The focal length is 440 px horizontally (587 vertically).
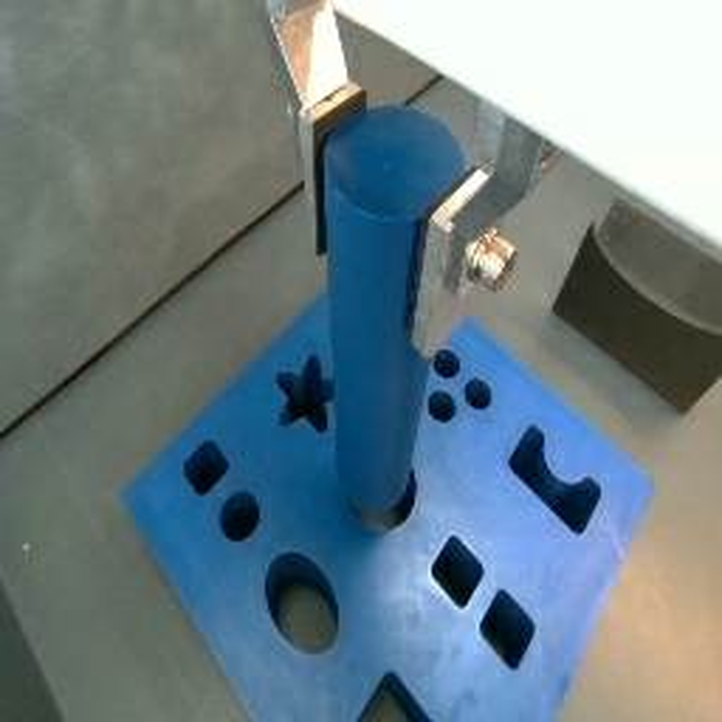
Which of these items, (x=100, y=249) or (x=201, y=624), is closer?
(x=201, y=624)

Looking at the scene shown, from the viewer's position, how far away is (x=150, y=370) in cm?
35.0

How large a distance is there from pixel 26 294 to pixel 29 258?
0.066 feet

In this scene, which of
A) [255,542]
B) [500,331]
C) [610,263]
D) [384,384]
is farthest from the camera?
[500,331]

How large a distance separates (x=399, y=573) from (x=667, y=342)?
0.25 metres

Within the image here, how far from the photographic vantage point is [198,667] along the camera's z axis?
0.26 metres

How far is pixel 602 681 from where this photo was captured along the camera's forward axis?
0.854 feet

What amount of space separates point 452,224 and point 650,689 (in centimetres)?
27.3

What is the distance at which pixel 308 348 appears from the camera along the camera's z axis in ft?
0.99

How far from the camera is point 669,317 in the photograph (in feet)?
1.04

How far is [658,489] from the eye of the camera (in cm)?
31.6

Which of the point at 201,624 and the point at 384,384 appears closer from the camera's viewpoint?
the point at 384,384

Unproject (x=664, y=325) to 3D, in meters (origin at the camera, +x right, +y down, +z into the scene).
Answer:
(0.230, -0.021, 0.323)

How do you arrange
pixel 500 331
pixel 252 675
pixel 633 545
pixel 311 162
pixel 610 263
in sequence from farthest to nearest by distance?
pixel 500 331
pixel 610 263
pixel 633 545
pixel 252 675
pixel 311 162

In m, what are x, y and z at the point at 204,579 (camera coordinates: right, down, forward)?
(-0.078, 0.086, 0.233)

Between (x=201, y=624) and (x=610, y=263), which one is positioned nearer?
(x=201, y=624)

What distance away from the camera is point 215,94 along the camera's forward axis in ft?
1.28

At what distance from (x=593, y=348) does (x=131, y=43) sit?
1.390 ft

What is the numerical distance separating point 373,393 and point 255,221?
0.31 meters

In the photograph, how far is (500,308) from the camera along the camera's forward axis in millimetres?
388

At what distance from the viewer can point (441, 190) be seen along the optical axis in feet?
0.39

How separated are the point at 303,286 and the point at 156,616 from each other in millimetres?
222

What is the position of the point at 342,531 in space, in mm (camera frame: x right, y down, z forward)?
(-5, 70, 247)
